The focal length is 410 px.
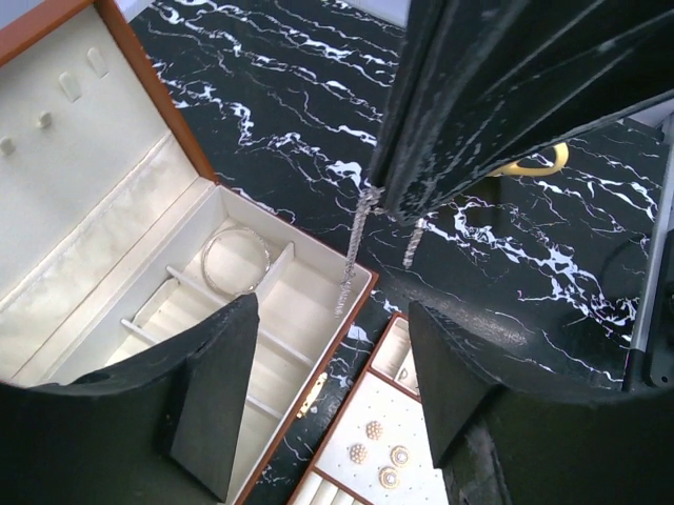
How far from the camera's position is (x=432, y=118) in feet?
0.278

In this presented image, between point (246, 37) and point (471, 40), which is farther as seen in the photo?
point (246, 37)

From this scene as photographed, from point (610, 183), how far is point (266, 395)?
18.59 inches

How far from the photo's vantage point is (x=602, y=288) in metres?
0.441

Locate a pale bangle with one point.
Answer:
(205, 265)

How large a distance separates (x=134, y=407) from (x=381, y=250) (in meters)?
0.382

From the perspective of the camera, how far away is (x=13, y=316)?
0.920 feet

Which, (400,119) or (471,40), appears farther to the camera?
(400,119)

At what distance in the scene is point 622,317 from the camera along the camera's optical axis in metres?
0.430

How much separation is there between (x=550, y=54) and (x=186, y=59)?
21.17 inches

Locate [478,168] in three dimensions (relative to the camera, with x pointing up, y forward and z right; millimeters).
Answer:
(23, 106, 36)

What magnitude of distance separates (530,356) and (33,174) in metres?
0.437

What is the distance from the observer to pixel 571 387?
73mm

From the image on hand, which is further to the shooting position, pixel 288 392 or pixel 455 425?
pixel 288 392

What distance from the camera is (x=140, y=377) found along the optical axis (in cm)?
7.4

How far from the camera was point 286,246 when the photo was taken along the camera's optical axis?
38.3 centimetres

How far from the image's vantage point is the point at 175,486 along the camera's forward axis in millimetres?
78

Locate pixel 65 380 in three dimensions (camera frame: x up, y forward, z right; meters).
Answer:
(-0.096, 0.315, -0.212)

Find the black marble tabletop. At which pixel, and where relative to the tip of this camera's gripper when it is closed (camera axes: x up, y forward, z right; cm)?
(315, 116), offset (19.0, 34.9, -2.6)
